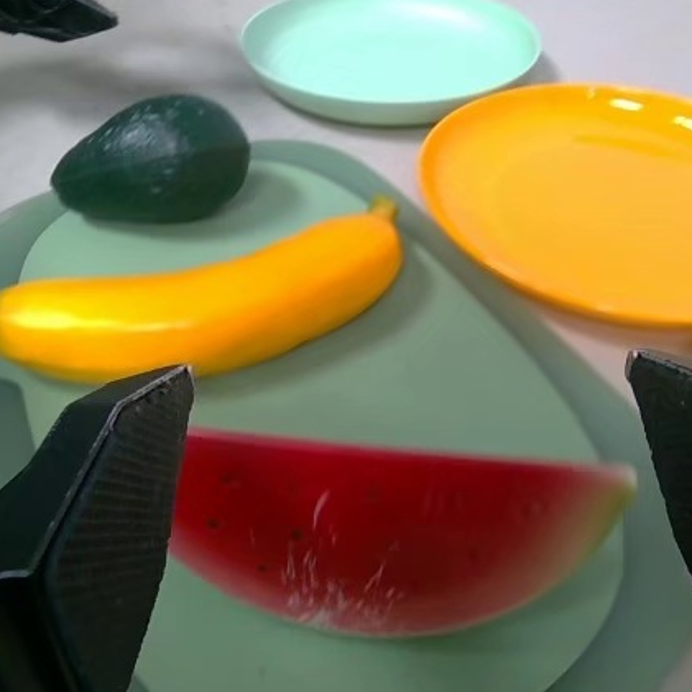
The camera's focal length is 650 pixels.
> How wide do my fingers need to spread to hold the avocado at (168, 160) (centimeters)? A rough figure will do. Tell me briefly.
Width-wise, the avocado at (168, 160) comes in at 5 cm.
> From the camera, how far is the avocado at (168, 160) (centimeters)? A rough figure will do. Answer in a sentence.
From where the picture was taken, the avocado at (168, 160) is about 27 cm away.
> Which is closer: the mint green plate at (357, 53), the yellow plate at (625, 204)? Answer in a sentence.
Of the yellow plate at (625, 204) and the mint green plate at (357, 53), the one nearer the lens is the yellow plate.
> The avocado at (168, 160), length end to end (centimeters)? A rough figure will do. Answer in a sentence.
The maximum extent of the avocado at (168, 160) is roughly 8 cm.
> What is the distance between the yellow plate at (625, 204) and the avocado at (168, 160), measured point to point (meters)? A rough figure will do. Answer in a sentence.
Between the yellow plate at (625, 204) and the avocado at (168, 160), the distance is 0.21 m.
